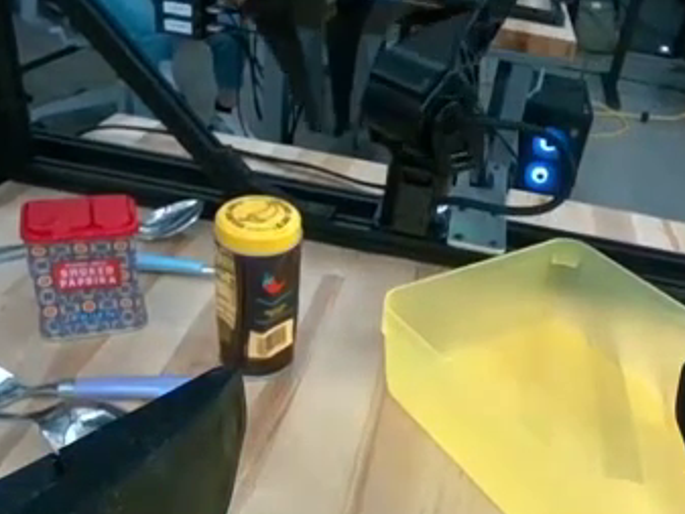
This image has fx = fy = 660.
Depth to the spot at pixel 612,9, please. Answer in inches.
Roughly 168.4 inches from the viewpoint.

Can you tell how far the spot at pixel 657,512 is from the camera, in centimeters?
The depth is 35.7 centimeters.

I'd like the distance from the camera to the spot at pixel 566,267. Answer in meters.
0.489 meters or so.

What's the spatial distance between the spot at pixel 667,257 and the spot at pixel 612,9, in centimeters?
It's about 430.8 centimeters.

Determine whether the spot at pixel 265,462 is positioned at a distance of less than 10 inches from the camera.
No.

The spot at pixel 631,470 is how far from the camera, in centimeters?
The depth is 38.3 centimeters.

